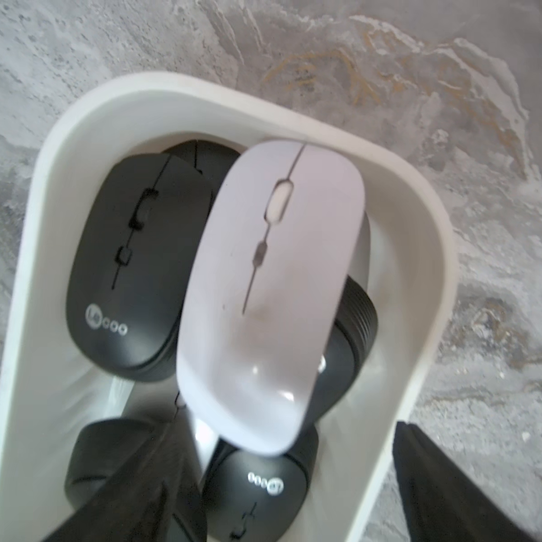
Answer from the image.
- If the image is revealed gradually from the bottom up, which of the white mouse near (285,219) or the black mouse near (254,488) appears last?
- the white mouse
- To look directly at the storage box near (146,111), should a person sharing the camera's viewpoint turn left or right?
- left
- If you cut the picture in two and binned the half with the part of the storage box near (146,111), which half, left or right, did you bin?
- left
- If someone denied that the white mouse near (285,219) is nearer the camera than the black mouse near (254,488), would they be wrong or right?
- wrong
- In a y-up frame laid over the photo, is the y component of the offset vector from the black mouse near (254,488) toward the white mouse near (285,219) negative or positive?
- positive
